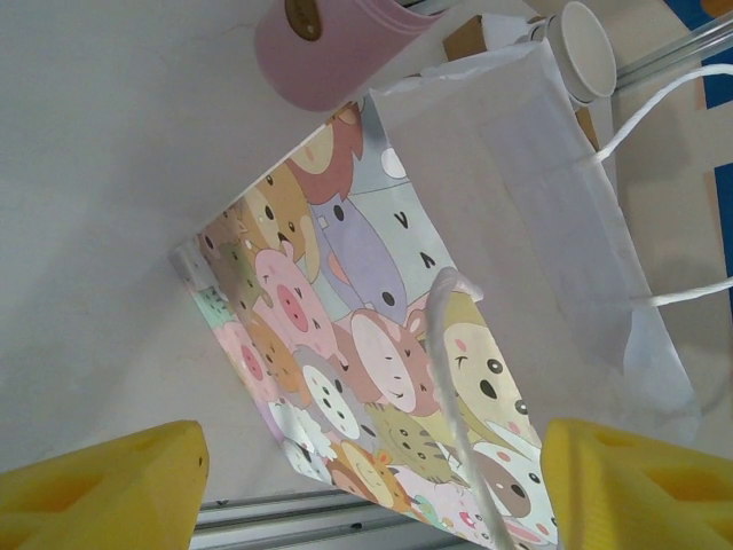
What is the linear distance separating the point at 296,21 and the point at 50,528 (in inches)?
15.06

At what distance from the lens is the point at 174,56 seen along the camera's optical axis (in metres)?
0.371

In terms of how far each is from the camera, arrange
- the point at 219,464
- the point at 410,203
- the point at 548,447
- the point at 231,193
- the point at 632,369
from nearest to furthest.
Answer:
the point at 548,447 < the point at 410,203 < the point at 632,369 < the point at 219,464 < the point at 231,193

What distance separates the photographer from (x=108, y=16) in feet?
1.133

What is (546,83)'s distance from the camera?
0.198 meters

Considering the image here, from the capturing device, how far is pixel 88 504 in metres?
0.062

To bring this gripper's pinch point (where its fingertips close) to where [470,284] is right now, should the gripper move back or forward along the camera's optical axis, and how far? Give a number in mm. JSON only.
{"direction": "forward", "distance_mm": 47}

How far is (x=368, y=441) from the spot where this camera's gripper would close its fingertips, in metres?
0.162

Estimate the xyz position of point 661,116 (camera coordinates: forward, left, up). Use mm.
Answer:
(848, -560, 301)

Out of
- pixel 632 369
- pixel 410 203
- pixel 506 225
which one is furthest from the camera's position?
pixel 506 225

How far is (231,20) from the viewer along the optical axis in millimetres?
407

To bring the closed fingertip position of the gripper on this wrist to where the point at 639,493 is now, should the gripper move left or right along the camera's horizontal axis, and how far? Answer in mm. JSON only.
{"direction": "right", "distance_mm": 36}

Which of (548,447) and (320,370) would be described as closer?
(548,447)

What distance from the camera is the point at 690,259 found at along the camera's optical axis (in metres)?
0.770

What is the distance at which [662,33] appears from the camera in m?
0.805

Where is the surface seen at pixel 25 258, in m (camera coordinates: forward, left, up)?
(0.292, 0.224, 0.010)

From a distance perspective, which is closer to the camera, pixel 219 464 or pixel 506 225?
pixel 506 225

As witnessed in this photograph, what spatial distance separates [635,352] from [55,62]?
416 millimetres

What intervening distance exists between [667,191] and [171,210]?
33.49 inches

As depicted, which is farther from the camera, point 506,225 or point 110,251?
point 110,251

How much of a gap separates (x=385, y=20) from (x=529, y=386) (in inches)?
10.55

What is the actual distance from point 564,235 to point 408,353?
11.6 centimetres

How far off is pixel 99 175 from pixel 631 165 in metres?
0.914

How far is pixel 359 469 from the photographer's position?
27.7cm

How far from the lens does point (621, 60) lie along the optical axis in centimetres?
87.4

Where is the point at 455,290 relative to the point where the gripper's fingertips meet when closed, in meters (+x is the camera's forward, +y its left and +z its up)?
(0.051, -0.027, 0.030)

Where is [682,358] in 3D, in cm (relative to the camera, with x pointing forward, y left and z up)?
(75.5, -53.4, -14.2)
